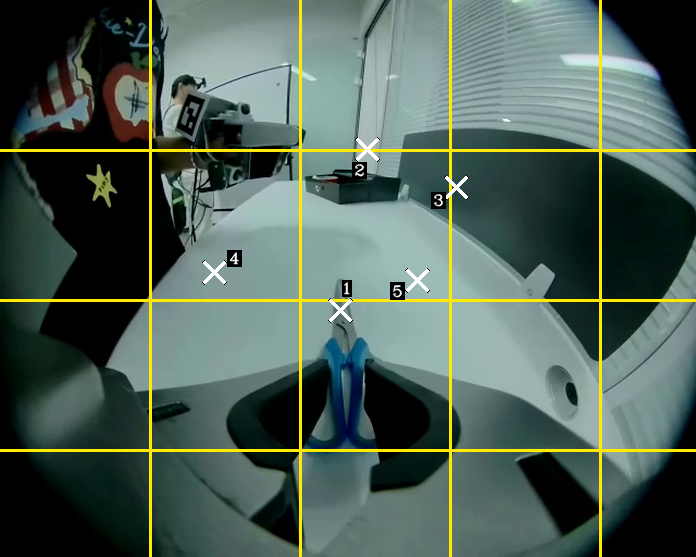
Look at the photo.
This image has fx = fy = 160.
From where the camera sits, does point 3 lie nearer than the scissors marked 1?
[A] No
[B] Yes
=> [A] No
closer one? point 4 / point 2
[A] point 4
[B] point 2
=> [A] point 4
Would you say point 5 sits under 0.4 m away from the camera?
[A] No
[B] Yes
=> [B] Yes
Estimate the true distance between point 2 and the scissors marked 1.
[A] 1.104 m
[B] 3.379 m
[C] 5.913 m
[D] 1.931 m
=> [D] 1.931 m
